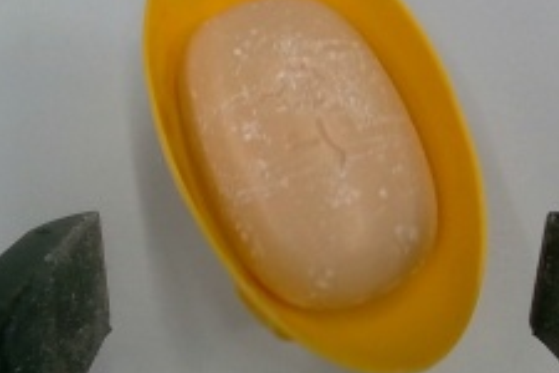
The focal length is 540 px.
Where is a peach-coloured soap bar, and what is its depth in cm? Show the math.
Position in the image: (309, 150)
Opposite edges: (234, 6), (380, 297)
Apparent size = sqrt((380 - 234)^2 + (297 - 6)^2) = 326 px
Actual size: about 8.6 cm
Depth = focal length * actual size / apparent size = 540 * 8.6 / 326 = 14.2 cm
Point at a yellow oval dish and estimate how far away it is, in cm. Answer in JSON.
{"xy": [445, 165], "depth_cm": 14.5}
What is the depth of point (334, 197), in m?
0.129
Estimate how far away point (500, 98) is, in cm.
19.6
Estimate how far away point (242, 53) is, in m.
0.140
